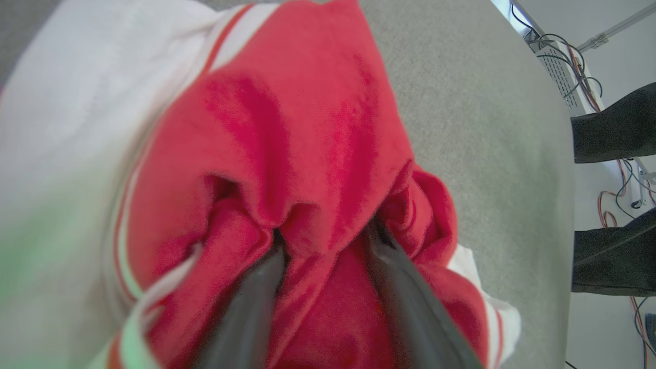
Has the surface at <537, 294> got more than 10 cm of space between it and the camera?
yes
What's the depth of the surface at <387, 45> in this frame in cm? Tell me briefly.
Close to 15 cm.
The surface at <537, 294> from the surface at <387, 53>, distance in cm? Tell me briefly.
My estimate is 19 cm.
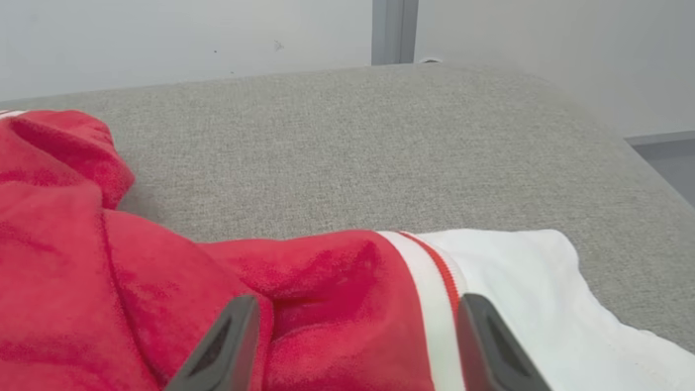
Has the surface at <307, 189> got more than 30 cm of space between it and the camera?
no
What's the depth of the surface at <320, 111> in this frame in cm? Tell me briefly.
Close to 32 cm.
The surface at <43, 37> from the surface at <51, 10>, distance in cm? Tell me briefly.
My estimate is 3 cm.
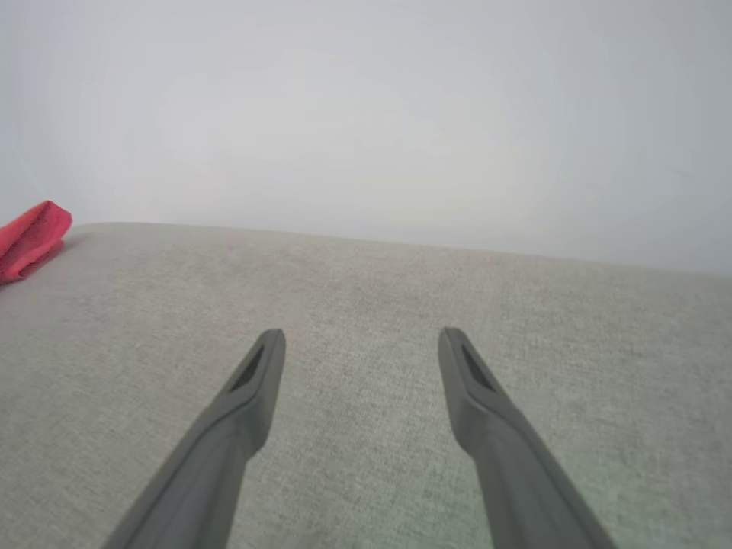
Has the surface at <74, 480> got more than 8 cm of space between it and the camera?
yes
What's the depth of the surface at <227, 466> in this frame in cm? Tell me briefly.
Close to 7 cm.
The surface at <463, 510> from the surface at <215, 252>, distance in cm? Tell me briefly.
My estimate is 30 cm.
